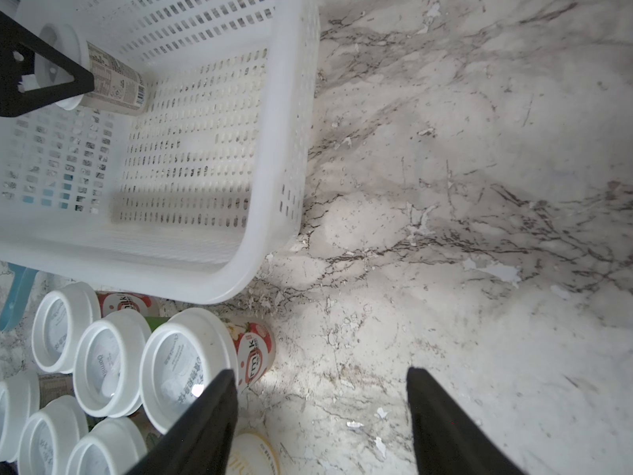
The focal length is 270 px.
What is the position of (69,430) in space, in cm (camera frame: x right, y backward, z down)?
(-19.3, -20.8, 14.0)

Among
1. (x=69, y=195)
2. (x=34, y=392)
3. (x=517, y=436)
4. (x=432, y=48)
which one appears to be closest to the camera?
(x=517, y=436)

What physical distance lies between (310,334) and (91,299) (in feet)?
0.627

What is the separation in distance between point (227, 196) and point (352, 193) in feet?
0.414

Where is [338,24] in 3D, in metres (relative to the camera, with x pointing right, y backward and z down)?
(0.019, -0.237, -0.178)

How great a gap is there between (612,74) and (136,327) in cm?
34.6

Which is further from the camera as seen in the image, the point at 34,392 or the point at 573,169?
the point at 34,392

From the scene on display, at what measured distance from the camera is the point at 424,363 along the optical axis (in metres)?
0.180

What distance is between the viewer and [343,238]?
21.3 centimetres

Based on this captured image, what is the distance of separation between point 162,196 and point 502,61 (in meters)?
0.330

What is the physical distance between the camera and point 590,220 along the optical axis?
0.154 m

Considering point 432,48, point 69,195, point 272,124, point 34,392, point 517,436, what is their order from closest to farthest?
point 272,124, point 517,436, point 432,48, point 34,392, point 69,195

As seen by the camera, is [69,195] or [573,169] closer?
[573,169]

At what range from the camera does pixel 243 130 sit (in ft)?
0.862

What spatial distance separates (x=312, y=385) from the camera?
0.687 feet

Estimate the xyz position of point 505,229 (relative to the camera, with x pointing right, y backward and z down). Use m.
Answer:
(0.120, -0.170, -0.005)

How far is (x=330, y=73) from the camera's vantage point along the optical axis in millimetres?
235

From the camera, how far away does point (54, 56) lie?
222 mm

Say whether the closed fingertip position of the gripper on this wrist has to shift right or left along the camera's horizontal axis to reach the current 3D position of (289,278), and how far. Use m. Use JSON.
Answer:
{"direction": "left", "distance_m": 0.023}

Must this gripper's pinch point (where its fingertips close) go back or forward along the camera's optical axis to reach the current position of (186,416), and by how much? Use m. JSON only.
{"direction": "back", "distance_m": 0.022}

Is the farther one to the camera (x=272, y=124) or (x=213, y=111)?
(x=213, y=111)

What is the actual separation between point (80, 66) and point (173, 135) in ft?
0.293

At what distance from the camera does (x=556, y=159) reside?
0.164 metres

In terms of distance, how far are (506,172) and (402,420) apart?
0.551 feet

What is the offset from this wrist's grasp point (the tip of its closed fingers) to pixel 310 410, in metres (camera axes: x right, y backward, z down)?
(-0.005, -0.112, 0.075)

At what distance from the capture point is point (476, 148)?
0.596 ft

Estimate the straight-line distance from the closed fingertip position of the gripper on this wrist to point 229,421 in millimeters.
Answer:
31
